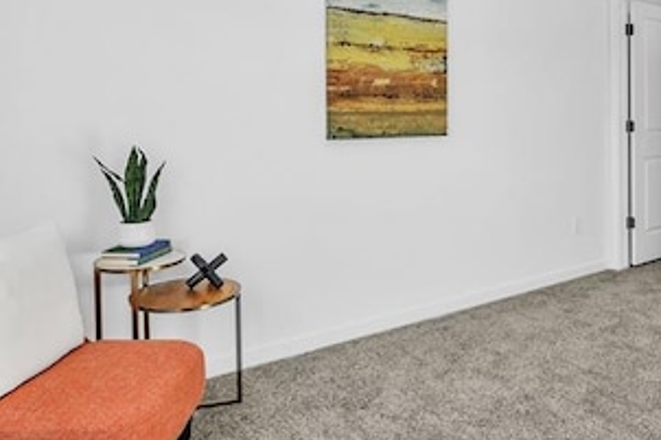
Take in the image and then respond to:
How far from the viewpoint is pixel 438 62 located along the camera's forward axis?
11.2ft

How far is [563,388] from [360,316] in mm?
1135

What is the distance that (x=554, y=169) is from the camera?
406 cm

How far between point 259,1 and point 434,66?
43.0 inches

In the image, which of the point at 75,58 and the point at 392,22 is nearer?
the point at 75,58

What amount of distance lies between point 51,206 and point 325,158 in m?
1.19

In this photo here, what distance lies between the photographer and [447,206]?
361cm

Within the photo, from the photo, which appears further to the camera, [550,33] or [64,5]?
[550,33]

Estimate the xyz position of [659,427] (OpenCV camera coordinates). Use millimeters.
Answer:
(1224, 764, 2237)

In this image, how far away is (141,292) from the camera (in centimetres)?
250

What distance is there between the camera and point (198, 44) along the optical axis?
2754 mm

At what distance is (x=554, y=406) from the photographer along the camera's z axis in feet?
8.11

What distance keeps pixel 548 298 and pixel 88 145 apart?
2740 millimetres

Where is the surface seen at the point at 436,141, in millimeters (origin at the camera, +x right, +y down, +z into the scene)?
(630, -465, 3511)

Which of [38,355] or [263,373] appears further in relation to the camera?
[263,373]

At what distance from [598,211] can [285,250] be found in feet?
8.31

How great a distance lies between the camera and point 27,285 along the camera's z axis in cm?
196

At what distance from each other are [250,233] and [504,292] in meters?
1.76

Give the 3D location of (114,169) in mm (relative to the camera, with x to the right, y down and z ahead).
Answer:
(-844, -226, 2674)

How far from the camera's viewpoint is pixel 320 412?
2589 mm

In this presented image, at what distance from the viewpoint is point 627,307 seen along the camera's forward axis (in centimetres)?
357

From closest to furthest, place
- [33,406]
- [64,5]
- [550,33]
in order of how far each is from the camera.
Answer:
[33,406] < [64,5] < [550,33]

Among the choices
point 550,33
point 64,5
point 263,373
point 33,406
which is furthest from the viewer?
point 550,33
